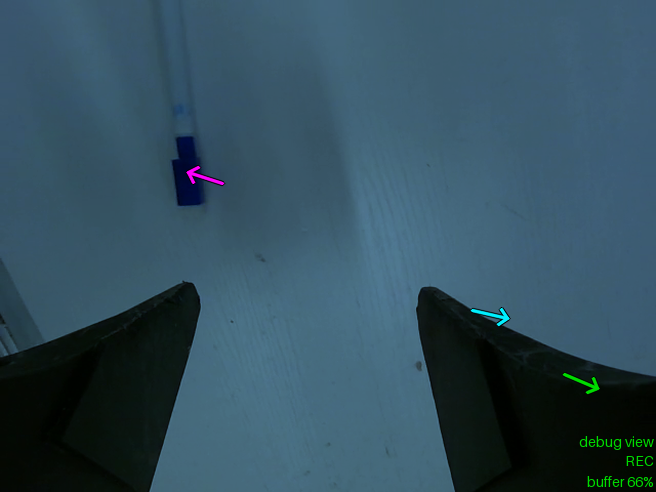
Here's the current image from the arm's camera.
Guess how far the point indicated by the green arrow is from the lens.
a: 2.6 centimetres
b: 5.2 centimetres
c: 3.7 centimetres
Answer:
b
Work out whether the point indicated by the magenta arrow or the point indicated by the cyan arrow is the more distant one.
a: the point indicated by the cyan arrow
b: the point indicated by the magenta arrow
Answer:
a
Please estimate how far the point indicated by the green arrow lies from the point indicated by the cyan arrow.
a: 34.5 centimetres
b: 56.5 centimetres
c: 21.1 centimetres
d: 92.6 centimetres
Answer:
c
